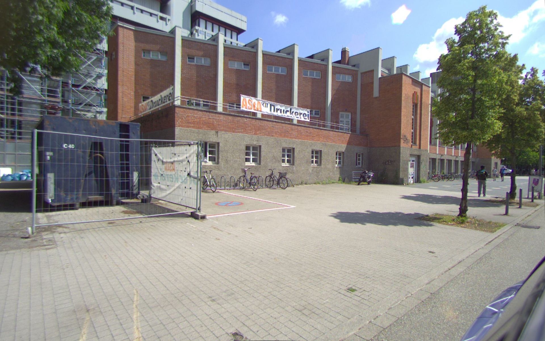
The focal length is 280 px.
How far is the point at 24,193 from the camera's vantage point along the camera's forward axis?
458 inches

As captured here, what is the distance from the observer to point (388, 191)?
53.2ft

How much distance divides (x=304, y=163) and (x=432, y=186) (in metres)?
10.0

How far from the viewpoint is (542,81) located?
1243 centimetres

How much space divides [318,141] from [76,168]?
15.6 m

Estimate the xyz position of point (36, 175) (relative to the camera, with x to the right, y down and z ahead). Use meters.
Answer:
(-4.58, 0.16, 5.55)

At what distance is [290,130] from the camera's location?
18.9m

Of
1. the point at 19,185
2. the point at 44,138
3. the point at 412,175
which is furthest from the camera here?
the point at 412,175

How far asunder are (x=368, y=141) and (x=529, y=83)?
512 inches

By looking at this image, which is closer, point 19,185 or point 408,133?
point 19,185

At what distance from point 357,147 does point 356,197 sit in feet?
40.1

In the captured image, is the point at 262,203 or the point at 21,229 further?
the point at 262,203

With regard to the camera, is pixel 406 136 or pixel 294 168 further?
pixel 406 136

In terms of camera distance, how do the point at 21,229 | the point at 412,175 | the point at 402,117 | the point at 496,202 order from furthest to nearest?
the point at 412,175 > the point at 402,117 > the point at 496,202 > the point at 21,229

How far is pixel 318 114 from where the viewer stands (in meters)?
25.3

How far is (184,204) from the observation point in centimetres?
828

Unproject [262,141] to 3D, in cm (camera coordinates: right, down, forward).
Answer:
(-36, -152, 1730)

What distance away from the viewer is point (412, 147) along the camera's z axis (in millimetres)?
24573

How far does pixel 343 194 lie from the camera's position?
14164 millimetres

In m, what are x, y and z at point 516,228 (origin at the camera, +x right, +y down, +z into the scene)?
(6.56, 1.56, 7.46)

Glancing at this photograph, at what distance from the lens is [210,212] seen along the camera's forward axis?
8213 millimetres

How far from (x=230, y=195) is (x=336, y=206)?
4.70 meters

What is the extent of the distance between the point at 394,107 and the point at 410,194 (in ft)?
35.9
